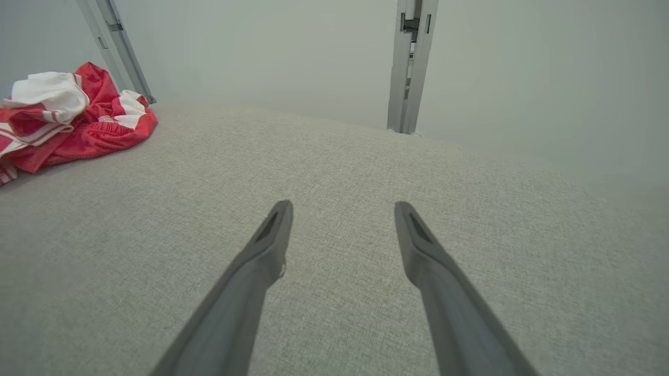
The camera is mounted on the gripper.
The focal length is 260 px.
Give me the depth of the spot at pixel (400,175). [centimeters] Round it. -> 28 centimeters
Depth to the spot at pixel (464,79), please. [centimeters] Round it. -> 56 centimeters
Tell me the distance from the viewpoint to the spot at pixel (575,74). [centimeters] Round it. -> 47 centimeters
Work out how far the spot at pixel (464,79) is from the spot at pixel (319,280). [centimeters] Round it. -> 56 centimeters
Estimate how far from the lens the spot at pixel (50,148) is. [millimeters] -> 317 millimeters
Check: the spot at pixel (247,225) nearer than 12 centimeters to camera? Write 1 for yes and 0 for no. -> 0
